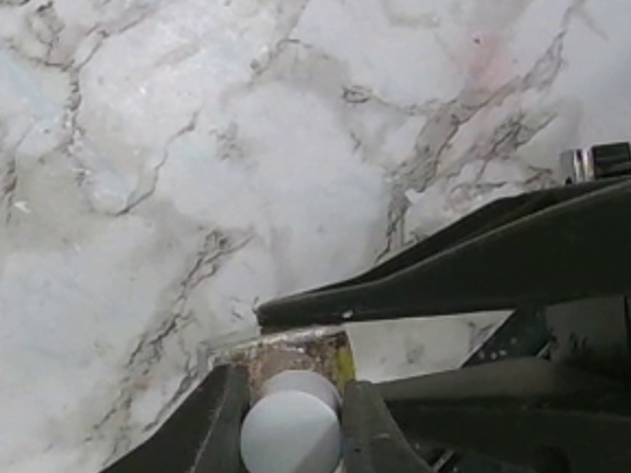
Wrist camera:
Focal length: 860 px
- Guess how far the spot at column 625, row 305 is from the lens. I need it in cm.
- 18.9 cm
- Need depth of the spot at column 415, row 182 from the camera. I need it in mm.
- 387 mm
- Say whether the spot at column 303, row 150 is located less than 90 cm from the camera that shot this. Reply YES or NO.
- YES
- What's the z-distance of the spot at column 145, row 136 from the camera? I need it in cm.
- 35.1 cm
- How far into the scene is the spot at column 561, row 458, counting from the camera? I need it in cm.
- 17.4 cm
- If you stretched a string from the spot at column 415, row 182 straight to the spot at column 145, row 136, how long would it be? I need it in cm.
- 12.0 cm
